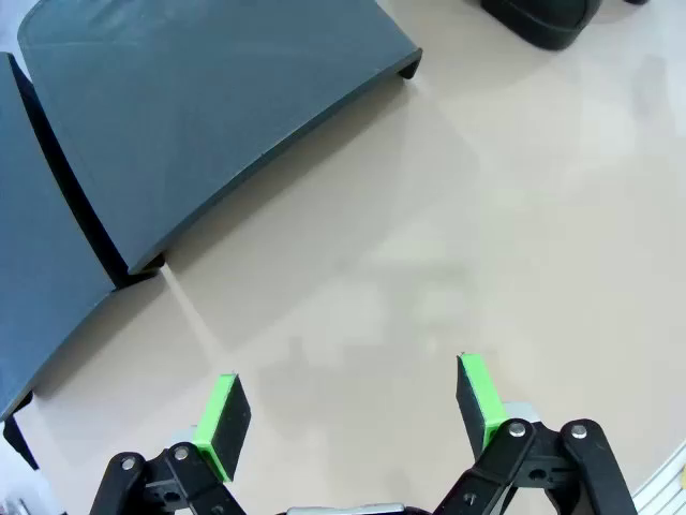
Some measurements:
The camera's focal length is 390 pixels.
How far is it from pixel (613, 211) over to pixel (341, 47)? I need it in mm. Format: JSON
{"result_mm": 211}
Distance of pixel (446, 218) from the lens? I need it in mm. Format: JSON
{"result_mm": 245}
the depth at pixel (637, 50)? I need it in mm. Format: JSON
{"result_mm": 231}
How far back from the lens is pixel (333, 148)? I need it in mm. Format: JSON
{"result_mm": 261}
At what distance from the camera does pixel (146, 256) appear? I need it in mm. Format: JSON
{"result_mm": 208}
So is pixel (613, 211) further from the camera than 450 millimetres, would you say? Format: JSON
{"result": false}
